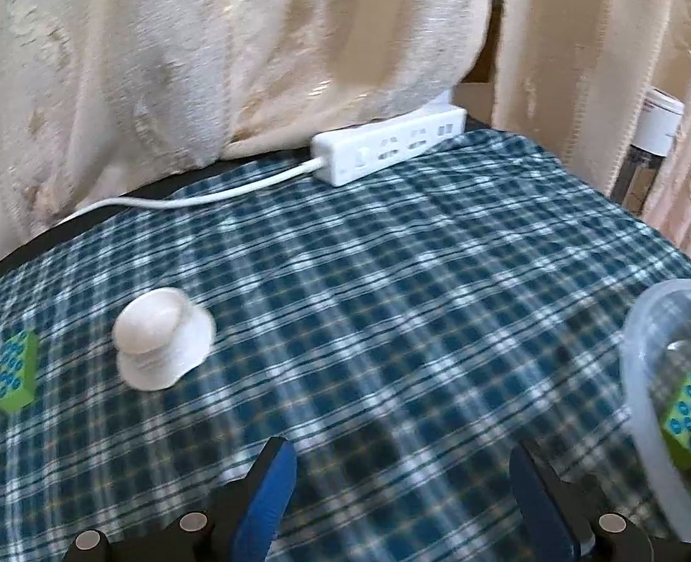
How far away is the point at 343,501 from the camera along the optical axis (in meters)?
0.14

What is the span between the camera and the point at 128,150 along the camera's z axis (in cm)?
32.8

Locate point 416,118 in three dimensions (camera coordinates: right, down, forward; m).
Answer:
(0.065, -0.164, 0.361)

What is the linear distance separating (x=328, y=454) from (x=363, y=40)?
346mm

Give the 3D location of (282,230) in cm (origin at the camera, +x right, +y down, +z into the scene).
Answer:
(-4.8, -3.9, 29.4)

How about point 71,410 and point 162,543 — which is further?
point 71,410

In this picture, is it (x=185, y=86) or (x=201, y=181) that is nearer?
(x=185, y=86)

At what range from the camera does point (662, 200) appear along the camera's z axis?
31.71 inches

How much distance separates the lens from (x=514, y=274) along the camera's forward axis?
0.800ft

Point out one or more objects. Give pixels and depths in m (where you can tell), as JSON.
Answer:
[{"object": "green brick", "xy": [17, 371]}, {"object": "clear bowl", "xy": [643, 355]}, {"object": "white knob", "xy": [162, 338], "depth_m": 0.191}, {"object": "cream curtain", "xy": [210, 39], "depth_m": 0.255}, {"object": "white power strip", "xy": [390, 145], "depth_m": 0.356}]

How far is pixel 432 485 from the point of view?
0.481ft

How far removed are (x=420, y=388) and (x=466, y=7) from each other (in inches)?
12.47

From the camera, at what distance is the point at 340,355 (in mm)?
203

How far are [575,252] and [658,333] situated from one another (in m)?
0.09

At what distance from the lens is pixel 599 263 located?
250 millimetres

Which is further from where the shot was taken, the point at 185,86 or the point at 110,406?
the point at 185,86

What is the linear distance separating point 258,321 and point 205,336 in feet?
0.11

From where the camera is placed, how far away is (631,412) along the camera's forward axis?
0.13 metres
